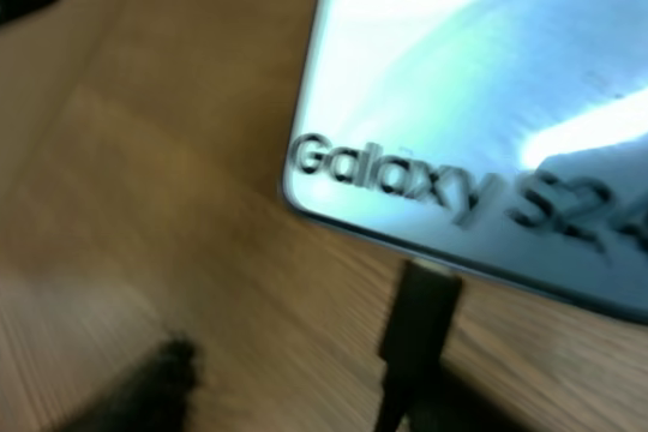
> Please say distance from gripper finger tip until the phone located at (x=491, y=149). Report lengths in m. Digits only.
0.063
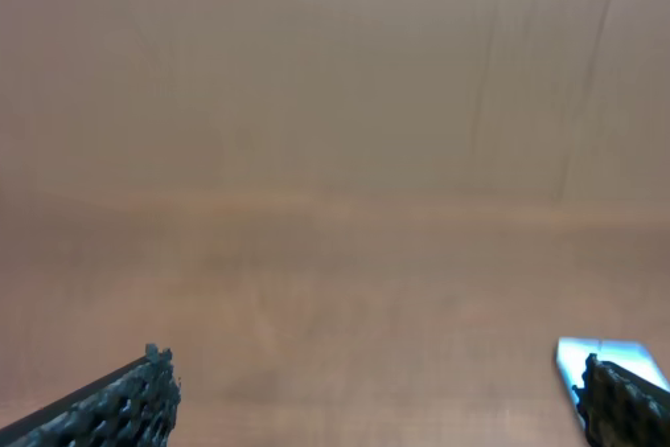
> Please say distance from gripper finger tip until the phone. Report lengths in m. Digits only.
0.336
